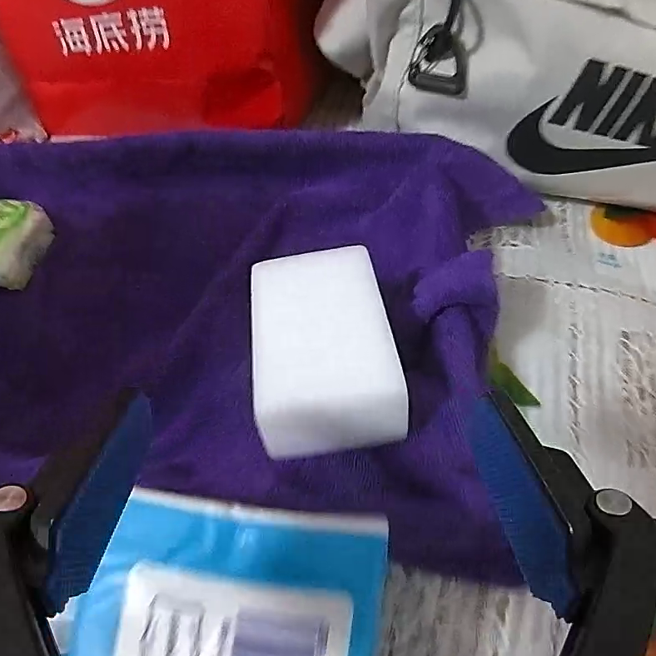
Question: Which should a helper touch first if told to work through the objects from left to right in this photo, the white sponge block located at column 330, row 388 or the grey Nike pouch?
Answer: the white sponge block

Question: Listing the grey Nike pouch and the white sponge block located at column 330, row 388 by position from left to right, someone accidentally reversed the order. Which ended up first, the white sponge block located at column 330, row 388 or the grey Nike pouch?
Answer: the grey Nike pouch

